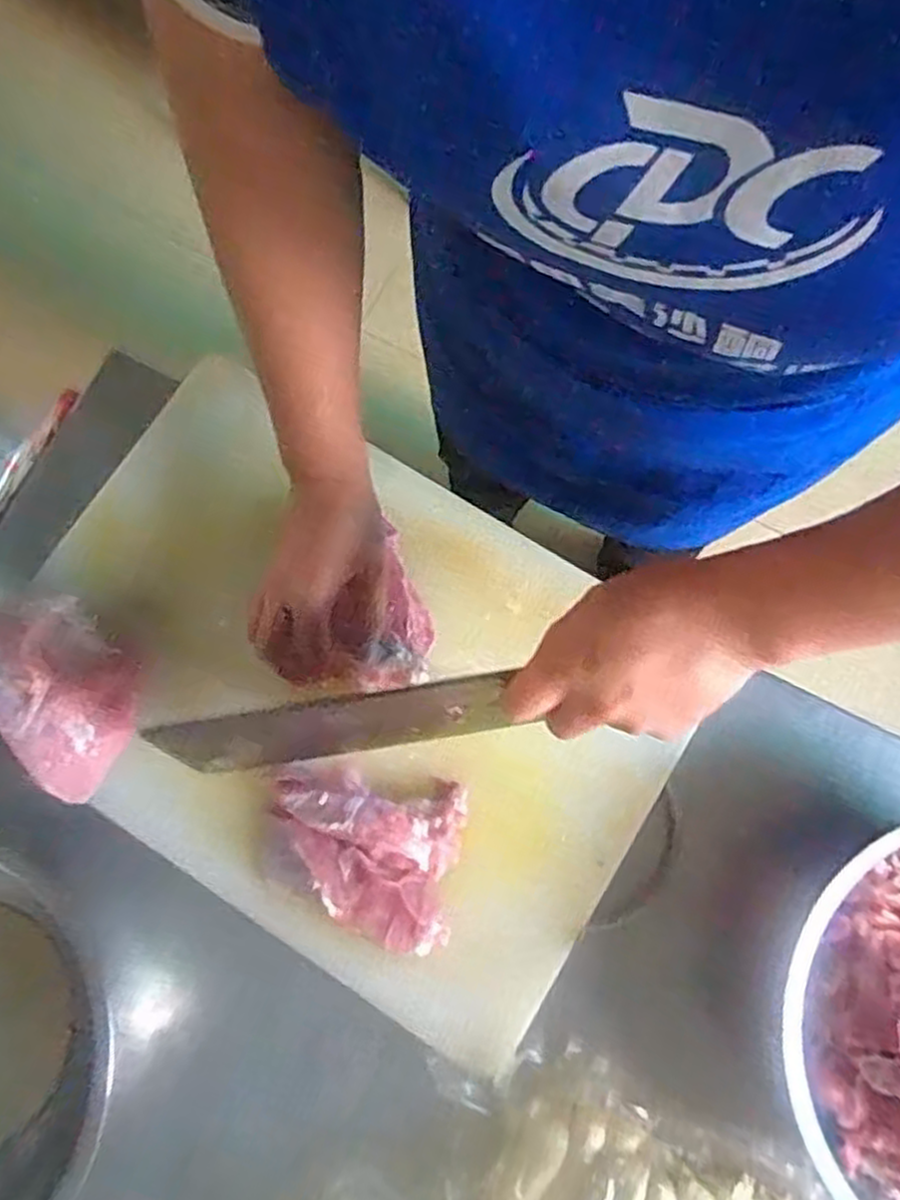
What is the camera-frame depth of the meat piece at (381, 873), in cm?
47.3
